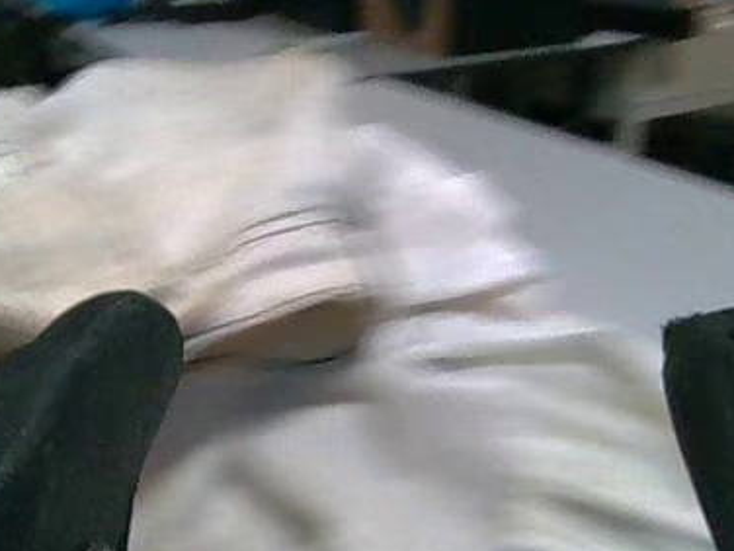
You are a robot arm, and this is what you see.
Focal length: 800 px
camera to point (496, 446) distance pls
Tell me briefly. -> Relative to the camera, point (496, 446) sits at a depth of 261 millimeters.
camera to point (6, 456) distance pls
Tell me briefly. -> Relative to the camera, point (6, 456) sits at a depth of 62 millimeters.
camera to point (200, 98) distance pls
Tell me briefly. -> Relative to the camera, point (200, 98) sits at a depth of 371 millimeters.
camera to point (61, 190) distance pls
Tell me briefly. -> Relative to the camera, point (61, 190) sits at a depth of 272 millimeters.
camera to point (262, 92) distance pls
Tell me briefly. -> Relative to the camera, point (262, 92) sits at a depth of 363 millimeters.
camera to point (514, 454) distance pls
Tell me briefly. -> Relative to the camera, point (514, 454) sits at a depth of 264 millimeters.
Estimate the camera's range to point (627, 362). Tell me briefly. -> The range from the camera to point (627, 362) is 287 millimeters.
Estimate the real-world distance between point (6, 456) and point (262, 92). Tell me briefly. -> Measured in 3D, the distance from point (6, 456) to point (262, 92) is 317 millimeters.
